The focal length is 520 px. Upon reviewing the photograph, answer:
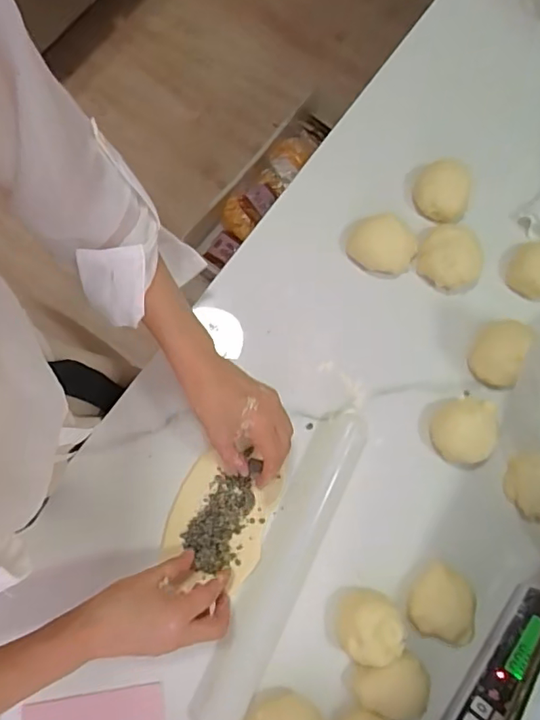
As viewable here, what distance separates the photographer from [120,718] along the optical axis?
0.485m

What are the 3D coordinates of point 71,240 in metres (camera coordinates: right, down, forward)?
(-0.143, -0.086, 0.378)

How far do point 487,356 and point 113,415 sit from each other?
15.65 inches

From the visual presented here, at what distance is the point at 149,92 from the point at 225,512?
144.4 cm

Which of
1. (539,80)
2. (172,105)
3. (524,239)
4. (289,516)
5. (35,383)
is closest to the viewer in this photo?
(35,383)

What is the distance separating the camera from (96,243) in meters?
0.384

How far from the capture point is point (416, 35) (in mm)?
655

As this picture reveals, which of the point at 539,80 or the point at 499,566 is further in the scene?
the point at 539,80

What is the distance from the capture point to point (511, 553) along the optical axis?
0.538 m

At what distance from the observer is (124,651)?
0.432 m

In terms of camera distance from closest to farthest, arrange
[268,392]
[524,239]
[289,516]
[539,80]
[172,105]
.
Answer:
[268,392]
[289,516]
[524,239]
[539,80]
[172,105]

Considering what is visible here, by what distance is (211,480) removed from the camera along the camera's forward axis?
1.747 ft

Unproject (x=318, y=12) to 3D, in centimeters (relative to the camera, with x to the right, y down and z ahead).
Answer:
(14.8, -106.0, 159.7)

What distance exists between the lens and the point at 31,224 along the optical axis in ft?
1.182

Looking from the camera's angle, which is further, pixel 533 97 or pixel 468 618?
pixel 533 97

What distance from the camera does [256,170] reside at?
1440 mm

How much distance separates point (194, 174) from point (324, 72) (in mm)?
516

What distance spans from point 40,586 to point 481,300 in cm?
54.5

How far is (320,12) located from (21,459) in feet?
5.675

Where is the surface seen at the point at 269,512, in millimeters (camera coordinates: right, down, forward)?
(-1, 154, 530)

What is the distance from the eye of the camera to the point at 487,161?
2.067 ft

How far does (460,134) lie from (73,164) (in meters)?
0.492

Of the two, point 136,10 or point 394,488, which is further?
point 136,10
